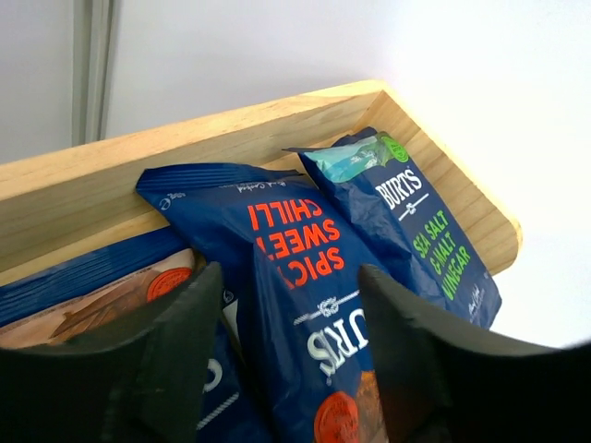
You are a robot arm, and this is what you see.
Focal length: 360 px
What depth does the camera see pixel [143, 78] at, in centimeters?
42.5 cm
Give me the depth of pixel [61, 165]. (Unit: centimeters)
13.8 cm
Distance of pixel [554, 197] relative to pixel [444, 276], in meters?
0.242 m
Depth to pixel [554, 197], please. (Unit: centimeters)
39.0 cm
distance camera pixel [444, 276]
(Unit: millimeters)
244 mm
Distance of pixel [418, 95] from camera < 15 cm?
no
